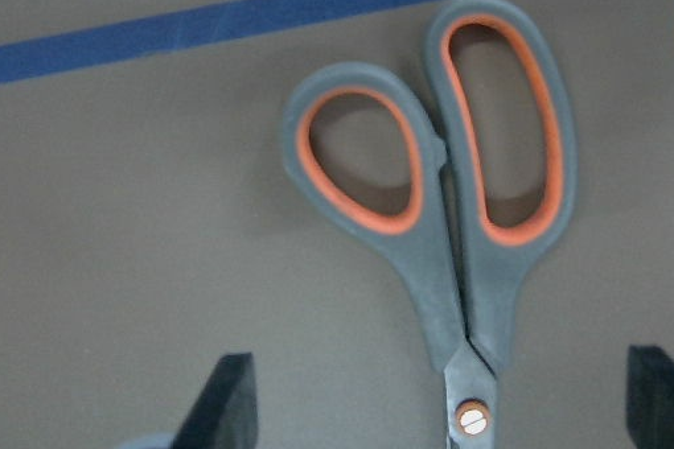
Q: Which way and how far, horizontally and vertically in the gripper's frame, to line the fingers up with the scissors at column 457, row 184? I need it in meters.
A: 0.006 right; 0.046 up
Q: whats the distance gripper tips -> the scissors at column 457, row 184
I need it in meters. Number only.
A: 0.048
